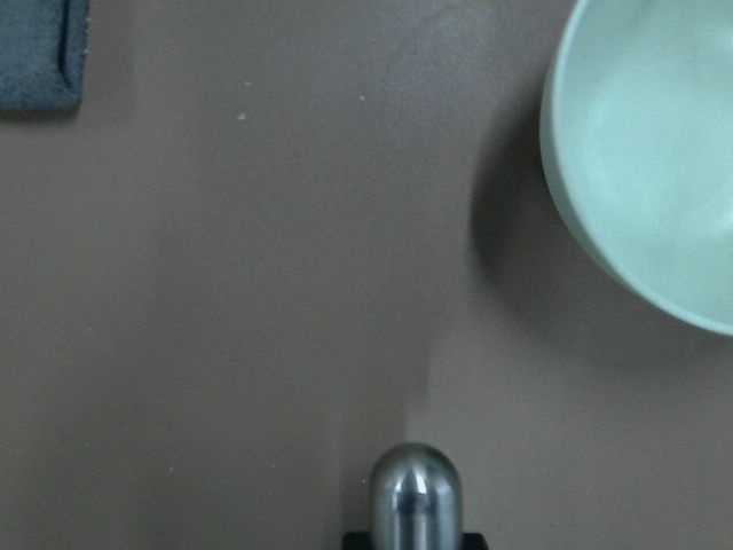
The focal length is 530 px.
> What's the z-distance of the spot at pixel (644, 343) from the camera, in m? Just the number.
0.214
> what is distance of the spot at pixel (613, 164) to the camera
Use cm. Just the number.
20.3
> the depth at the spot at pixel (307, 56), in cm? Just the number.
20.5
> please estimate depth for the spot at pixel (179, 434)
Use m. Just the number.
0.209
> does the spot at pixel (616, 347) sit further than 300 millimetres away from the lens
No
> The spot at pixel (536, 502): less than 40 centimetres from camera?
Yes
